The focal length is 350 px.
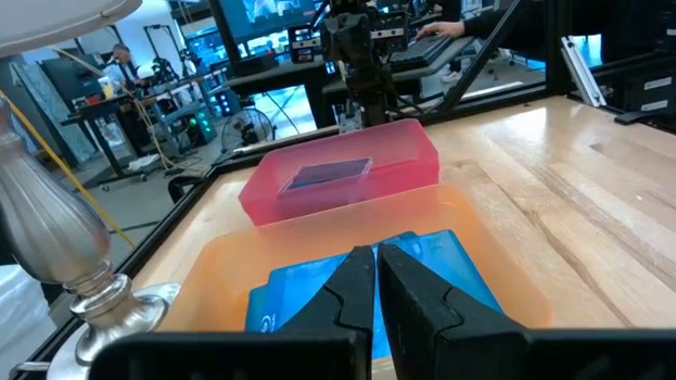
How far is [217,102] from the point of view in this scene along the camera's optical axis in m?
4.823

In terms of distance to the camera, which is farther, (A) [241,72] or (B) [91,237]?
(A) [241,72]

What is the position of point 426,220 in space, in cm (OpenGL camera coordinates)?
(8.8, -3.1, -34.9)

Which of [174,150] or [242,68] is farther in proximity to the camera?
[174,150]

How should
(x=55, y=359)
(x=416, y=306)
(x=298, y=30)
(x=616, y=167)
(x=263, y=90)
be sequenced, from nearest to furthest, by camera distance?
(x=416, y=306) < (x=55, y=359) < (x=616, y=167) < (x=298, y=30) < (x=263, y=90)

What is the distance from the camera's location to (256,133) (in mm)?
3486

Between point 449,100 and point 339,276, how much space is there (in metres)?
0.687

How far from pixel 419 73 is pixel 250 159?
49.8 cm

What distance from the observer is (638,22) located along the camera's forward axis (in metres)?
0.725

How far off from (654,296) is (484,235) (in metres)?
0.121

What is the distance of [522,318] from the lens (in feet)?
0.843

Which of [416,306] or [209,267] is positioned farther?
[209,267]

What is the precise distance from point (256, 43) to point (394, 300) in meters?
1.292

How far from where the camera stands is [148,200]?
11.272 ft

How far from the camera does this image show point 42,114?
388.0 centimetres

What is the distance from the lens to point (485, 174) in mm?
475

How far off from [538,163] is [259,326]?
40.5 cm

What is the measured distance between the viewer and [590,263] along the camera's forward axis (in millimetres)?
290

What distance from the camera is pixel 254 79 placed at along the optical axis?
1.191 m

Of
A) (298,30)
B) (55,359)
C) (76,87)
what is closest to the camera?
(55,359)

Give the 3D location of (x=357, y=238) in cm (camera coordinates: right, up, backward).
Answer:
(2.1, -5.3, -38.3)

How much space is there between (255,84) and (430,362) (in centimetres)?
124.2

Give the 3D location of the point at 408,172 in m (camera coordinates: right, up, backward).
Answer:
(0.080, 0.020, -0.399)
